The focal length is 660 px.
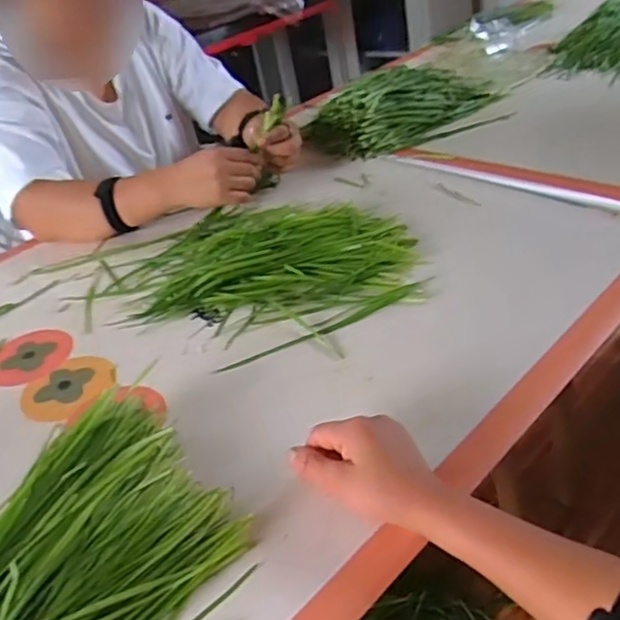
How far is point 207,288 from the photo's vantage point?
753 mm

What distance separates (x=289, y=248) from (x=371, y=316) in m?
0.157

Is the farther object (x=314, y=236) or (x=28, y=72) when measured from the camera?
(x=28, y=72)

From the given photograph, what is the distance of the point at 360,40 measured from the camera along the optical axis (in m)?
2.647

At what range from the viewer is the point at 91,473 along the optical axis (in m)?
0.513

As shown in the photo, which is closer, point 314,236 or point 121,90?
point 314,236

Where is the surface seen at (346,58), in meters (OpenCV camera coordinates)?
(0.154, -1.037, 2.739)

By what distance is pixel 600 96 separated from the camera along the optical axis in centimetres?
108.4

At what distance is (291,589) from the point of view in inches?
17.59

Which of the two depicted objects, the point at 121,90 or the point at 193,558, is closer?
the point at 193,558

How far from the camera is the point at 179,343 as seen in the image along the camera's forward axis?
70.1 centimetres

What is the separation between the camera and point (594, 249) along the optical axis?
71.9 cm

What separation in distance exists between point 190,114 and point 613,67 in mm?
745

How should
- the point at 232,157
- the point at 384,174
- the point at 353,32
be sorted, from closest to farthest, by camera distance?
the point at 232,157 → the point at 384,174 → the point at 353,32

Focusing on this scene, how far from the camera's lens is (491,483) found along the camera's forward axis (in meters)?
1.068

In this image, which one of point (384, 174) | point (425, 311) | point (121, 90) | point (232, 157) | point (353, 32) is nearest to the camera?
point (425, 311)

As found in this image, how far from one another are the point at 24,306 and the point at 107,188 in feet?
0.628

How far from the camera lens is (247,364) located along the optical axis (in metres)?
0.655

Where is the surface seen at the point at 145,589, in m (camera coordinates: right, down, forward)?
(-0.113, 0.192, 0.452)

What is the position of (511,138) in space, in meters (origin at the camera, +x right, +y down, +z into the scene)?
(0.349, -0.297, 1.125)

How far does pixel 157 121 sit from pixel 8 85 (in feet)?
0.780

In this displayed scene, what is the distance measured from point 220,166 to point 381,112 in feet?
0.957

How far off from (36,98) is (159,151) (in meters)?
0.212
